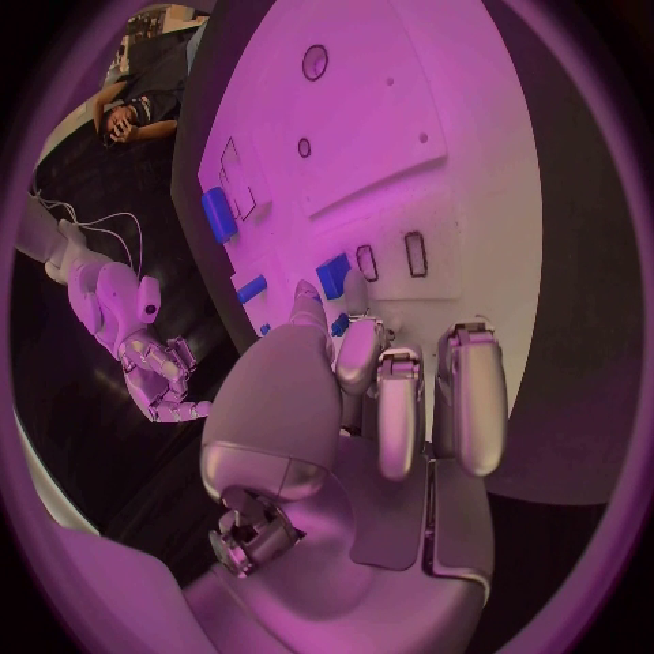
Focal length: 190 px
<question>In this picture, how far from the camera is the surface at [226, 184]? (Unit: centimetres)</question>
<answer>16.8 centimetres</answer>
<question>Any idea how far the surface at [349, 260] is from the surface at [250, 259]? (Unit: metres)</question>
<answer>0.154 metres</answer>
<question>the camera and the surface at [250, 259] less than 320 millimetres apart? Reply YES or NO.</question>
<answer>YES</answer>
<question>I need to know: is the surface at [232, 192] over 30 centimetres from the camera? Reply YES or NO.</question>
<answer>NO</answer>
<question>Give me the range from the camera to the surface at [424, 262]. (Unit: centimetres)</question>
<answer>10.1 centimetres</answer>
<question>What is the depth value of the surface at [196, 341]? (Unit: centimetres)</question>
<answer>80.9 centimetres</answer>
